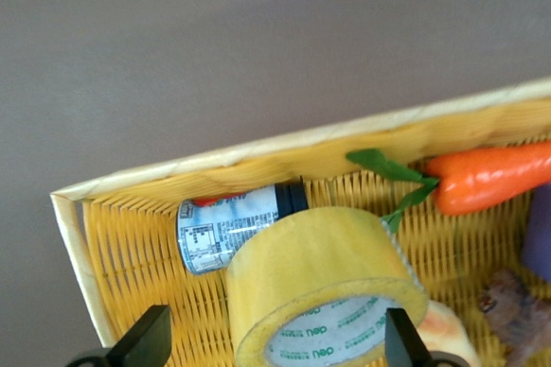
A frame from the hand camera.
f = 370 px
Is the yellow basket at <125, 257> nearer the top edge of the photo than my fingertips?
Yes.
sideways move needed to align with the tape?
15 millimetres right.
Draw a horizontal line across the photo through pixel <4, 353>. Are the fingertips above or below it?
Above.
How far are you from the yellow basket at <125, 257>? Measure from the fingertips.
108 millimetres.
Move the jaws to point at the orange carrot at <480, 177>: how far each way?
118 millimetres right, then 56 millimetres up.
